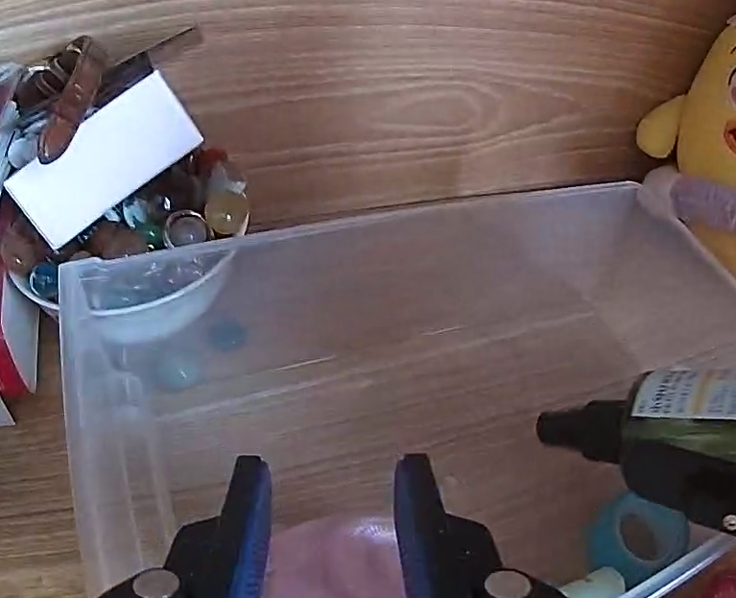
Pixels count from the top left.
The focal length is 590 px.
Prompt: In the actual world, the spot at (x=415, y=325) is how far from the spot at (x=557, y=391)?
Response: 7.3 cm

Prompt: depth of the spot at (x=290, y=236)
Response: 20.7 cm

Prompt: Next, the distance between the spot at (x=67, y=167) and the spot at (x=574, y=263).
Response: 23.1 cm

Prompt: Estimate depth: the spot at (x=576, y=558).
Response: 20.2 cm

